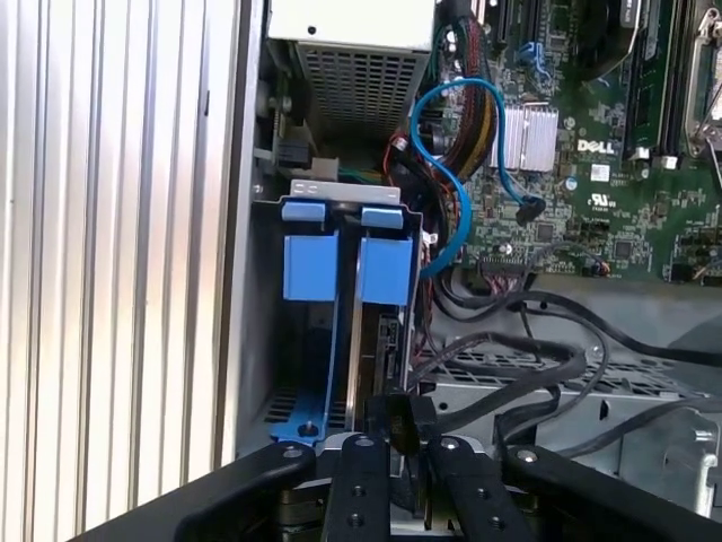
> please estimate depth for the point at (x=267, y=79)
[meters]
Approx. 0.189 m.
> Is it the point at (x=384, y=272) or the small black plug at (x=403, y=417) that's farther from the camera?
The point at (x=384, y=272).
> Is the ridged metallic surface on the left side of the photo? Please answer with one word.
Yes
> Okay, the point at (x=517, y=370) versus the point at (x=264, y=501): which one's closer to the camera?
The point at (x=264, y=501).
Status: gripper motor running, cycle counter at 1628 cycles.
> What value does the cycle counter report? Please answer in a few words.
1628 cycles
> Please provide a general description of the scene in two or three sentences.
The photo looks down into an open computer case containing a green circuit board, bundled cables and a drive bay with blue plastic parts. A ridged, light-coloured metallic surface lies to the left of the case. Black gripper fingers extend into the view from the bottom edge.
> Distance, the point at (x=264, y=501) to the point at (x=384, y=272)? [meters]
Approx. 0.102 m.
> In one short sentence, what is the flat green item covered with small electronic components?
It is a computer motherboard.
